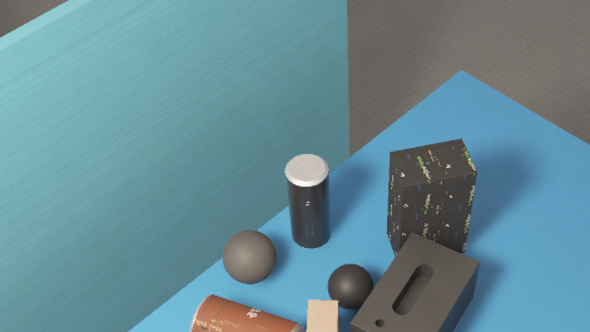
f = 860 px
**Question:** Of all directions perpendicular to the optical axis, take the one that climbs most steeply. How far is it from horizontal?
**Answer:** About 42 deg.

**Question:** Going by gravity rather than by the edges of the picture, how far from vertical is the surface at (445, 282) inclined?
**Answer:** About 90 deg.

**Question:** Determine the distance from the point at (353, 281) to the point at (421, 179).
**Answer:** About 0.15 meters.

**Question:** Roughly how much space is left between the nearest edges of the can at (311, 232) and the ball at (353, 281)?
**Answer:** About 0.06 meters.

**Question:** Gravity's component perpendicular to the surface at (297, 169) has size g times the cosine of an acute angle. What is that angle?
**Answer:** About 1 deg.

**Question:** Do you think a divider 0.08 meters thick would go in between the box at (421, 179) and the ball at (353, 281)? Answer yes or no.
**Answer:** No.

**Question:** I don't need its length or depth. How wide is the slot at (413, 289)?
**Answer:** About 0.02 meters.

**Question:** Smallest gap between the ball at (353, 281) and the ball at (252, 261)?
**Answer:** About 0.07 meters.

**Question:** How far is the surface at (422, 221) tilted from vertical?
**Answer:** About 0 deg.

